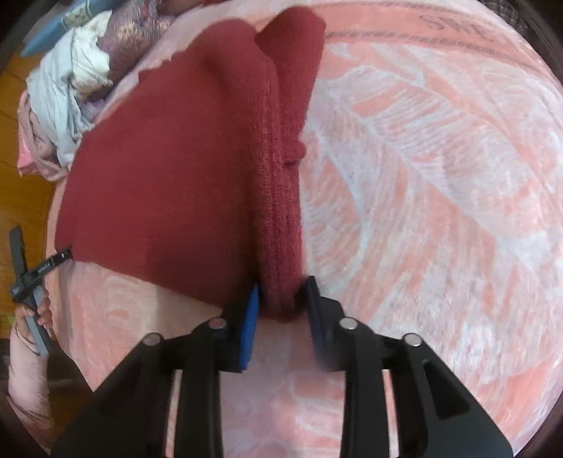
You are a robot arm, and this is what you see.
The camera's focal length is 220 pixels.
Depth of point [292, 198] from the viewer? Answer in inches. About 5 in from the camera.
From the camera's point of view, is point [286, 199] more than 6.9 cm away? Yes
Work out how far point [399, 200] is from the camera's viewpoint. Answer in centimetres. Point [399, 200] sits about 11 cm away.
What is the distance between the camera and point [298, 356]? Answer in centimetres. 11 cm or so.
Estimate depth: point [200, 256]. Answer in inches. Depth: 5 in.
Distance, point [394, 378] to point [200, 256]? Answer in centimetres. roughly 13 cm
